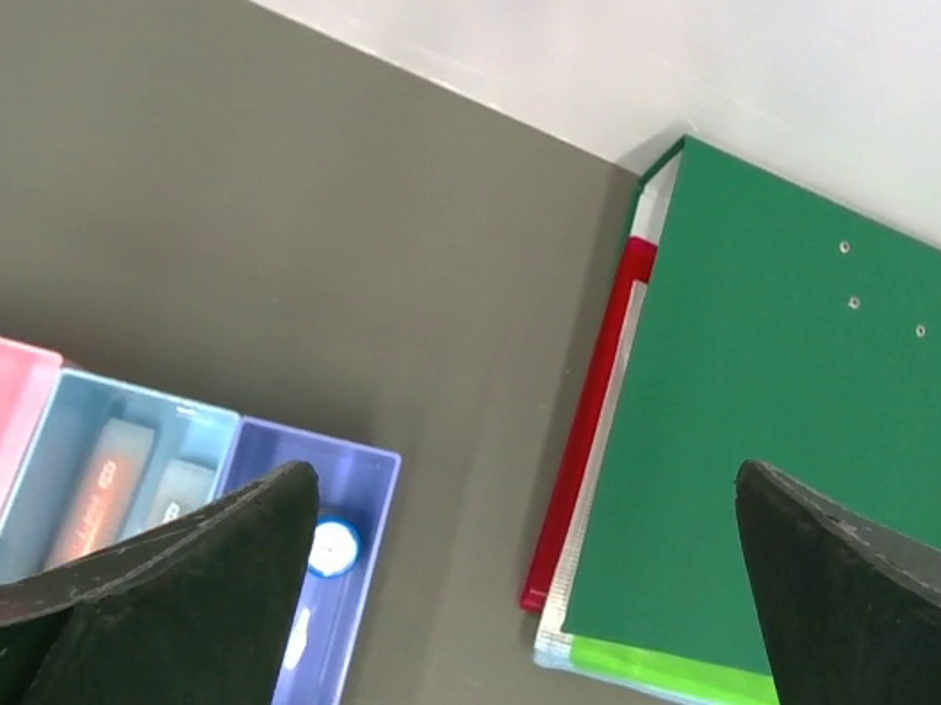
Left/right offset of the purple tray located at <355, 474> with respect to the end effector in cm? 9.9 centimetres left.
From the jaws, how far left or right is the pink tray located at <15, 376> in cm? 25.7 centimetres left.
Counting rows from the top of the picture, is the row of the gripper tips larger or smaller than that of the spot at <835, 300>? Larger.
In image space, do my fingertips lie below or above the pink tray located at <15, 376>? Below.
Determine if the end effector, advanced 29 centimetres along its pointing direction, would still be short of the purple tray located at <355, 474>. No.
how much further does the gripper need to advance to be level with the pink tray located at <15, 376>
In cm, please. 14.3 centimetres.
